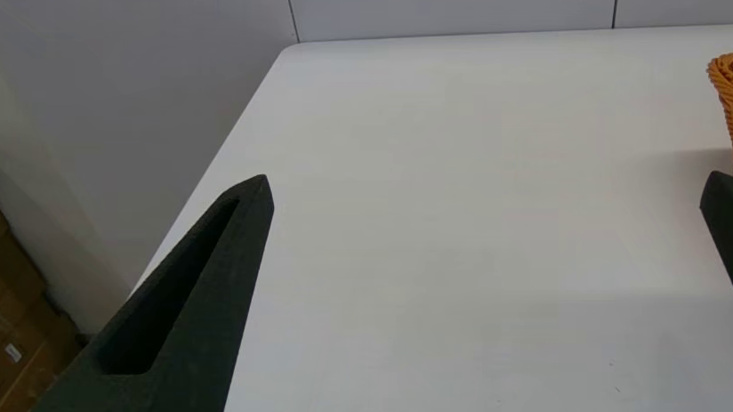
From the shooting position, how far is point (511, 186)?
0.463 m

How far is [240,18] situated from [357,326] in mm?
482

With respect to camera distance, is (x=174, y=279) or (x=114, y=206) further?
(x=114, y=206)

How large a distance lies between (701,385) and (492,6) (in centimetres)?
50.2

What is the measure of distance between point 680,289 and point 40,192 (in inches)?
36.71

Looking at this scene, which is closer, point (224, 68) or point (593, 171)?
point (593, 171)

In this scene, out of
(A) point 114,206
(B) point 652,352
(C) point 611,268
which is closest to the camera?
(B) point 652,352

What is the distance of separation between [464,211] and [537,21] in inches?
13.52

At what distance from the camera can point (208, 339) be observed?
9.2 cm

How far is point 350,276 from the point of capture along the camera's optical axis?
1.350 feet

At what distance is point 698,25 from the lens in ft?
2.112

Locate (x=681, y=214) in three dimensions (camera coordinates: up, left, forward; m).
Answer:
(-0.006, -0.242, 0.409)

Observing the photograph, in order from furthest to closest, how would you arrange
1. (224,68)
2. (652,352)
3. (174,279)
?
(224,68) > (652,352) > (174,279)

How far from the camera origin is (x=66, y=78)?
0.811 m

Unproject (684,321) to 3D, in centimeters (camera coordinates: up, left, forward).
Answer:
(-7.3, -20.1, 33.6)

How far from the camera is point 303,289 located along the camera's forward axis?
0.407 metres

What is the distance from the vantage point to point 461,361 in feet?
1.121

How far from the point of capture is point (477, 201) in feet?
1.485

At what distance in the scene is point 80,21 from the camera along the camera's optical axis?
756 millimetres

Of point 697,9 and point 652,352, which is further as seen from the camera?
point 697,9

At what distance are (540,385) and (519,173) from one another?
205 millimetres

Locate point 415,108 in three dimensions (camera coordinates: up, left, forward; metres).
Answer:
(0.097, -0.051, 0.574)

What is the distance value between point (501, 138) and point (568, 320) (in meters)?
0.214
